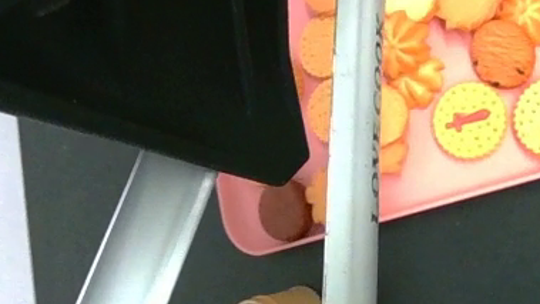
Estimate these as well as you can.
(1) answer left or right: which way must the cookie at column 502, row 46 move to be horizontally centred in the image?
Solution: left
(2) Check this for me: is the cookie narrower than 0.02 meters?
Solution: no
